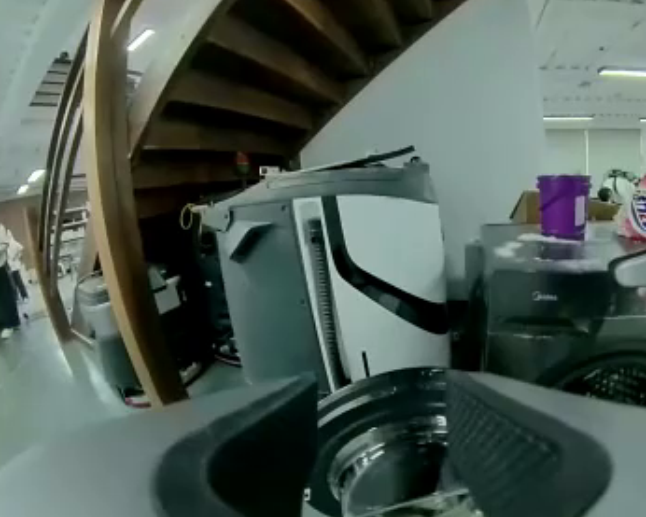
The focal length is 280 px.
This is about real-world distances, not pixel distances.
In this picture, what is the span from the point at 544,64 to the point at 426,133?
294.4 centimetres

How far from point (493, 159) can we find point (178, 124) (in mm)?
1808

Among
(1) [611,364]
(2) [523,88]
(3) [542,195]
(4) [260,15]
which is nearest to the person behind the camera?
(1) [611,364]

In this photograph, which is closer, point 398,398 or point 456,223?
point 398,398

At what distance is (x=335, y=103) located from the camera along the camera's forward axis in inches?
69.98

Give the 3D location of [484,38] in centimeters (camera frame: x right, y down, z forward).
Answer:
(96.9, -140.9, 128.9)

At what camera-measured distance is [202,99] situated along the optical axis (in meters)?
1.105

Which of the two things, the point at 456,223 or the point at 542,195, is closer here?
the point at 542,195

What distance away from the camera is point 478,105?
56.96 inches

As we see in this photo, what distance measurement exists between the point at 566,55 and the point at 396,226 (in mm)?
3904

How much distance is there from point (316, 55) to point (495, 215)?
1480 mm

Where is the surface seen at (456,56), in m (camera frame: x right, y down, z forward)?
(0.804, -1.293, 1.401)

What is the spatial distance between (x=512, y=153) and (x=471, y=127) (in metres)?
0.319

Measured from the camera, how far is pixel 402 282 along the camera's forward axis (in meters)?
0.693

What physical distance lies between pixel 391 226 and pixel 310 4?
1.065m

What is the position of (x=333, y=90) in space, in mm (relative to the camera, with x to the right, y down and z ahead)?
(36, -1094, 1666)

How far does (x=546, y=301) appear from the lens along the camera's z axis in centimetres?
41.9

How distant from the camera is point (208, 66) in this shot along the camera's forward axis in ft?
3.544

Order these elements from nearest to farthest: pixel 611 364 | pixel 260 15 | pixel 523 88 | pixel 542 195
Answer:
pixel 611 364, pixel 542 195, pixel 260 15, pixel 523 88

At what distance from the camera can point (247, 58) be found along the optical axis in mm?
1022

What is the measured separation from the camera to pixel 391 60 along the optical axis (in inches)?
61.96

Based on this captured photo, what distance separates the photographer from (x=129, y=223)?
1.135 meters

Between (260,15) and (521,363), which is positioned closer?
(521,363)
